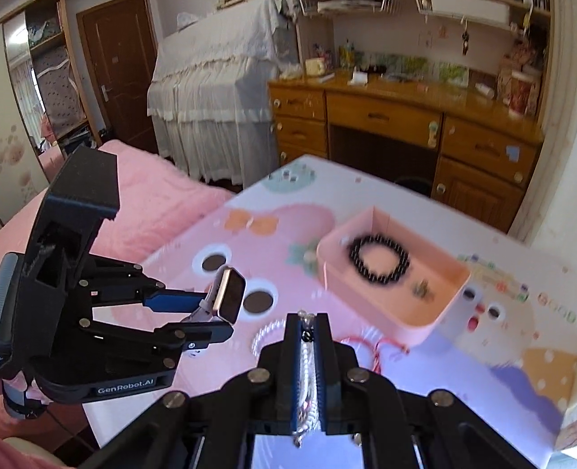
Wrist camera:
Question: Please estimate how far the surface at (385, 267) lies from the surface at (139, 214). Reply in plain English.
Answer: Straight line: 78.8 centimetres.

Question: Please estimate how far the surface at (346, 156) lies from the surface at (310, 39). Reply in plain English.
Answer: Straight line: 69.7 centimetres.

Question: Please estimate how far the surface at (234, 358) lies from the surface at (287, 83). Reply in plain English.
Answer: Straight line: 116.9 centimetres.

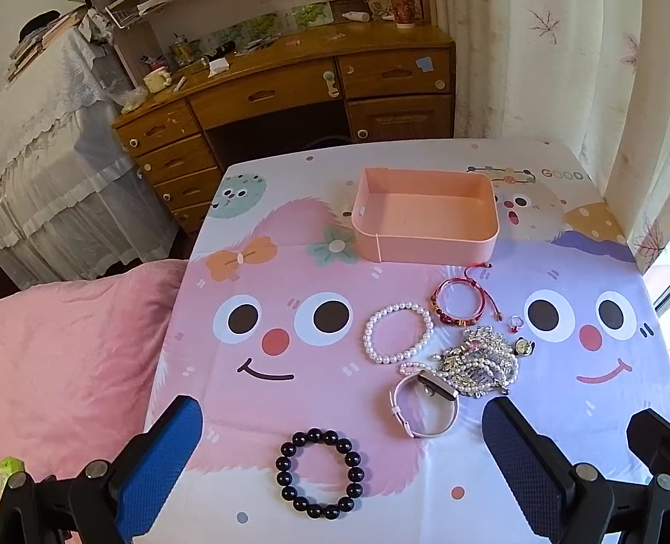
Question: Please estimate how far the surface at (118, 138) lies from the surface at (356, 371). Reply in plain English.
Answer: Straight line: 124.1 centimetres.

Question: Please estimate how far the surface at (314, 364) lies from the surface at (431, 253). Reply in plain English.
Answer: Straight line: 18.3 centimetres.

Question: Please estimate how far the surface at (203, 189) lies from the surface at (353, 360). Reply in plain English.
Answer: Straight line: 113.7 centimetres.

